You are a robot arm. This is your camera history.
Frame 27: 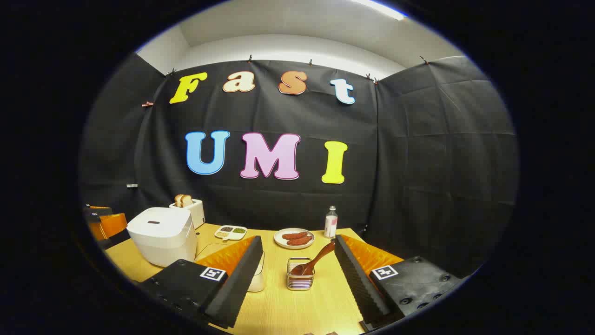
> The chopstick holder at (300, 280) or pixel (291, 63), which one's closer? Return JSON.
{"answer": "chopstick holder at (300, 280)"}
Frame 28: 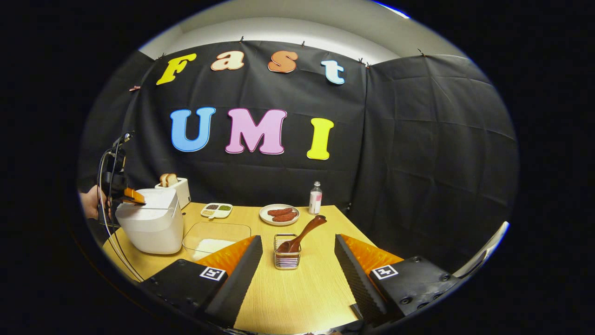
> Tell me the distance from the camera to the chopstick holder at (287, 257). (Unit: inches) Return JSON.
{"answer_in": 13.4}
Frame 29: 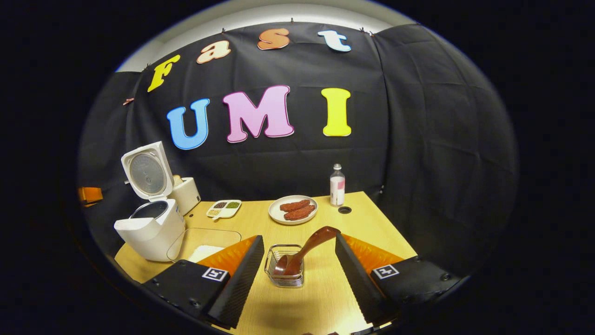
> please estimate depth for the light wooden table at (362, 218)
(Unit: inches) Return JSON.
{"answer_in": 18.9}
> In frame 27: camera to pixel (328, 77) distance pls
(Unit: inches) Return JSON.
{"answer_in": 38.9}
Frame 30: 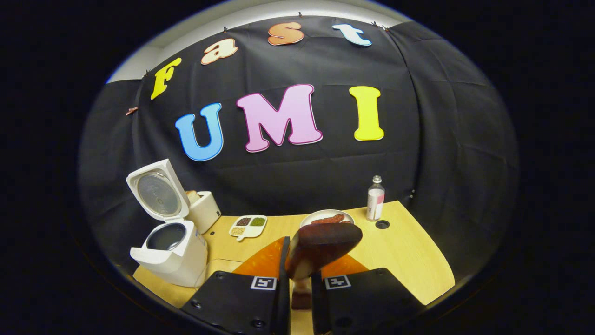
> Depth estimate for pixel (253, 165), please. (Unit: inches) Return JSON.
{"answer_in": 27.8}
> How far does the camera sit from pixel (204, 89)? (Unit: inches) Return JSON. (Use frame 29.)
{"answer_in": 23.9}
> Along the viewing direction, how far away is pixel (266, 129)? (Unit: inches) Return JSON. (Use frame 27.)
{"answer_in": 35.0}
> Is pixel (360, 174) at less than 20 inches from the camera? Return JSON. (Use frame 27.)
{"answer": false}
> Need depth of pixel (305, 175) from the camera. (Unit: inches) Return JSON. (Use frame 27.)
{"answer_in": 36.7}
